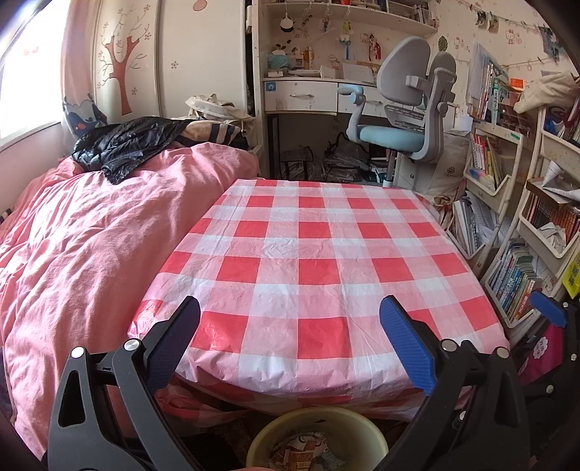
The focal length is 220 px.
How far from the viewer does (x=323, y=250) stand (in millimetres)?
349

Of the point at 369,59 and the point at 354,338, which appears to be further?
the point at 369,59

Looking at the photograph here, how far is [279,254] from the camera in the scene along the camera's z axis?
342 mm

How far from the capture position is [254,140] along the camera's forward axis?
113.1 cm

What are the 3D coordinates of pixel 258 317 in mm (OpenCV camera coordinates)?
(-35, 93, 242)

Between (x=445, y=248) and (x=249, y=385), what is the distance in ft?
1.243

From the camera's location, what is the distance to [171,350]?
0.075 meters

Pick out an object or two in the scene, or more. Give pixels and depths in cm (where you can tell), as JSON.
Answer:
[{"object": "checked tablecloth", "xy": [319, 254], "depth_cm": 34.2}, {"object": "yellow bin", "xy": [319, 440]}]

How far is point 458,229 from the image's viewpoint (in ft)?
2.730

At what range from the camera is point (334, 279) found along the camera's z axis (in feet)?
0.963

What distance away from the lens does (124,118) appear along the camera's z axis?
105.0 cm

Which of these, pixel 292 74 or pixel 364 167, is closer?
pixel 292 74

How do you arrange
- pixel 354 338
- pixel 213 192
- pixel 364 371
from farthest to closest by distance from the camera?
pixel 213 192 → pixel 354 338 → pixel 364 371

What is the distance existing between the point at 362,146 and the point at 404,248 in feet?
5.107

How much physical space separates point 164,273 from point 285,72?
1.260 meters

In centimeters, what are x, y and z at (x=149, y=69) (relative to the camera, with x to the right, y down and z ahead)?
(-85.1, -102.1, 87.9)

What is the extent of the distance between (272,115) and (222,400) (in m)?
1.470

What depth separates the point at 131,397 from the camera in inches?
1.55
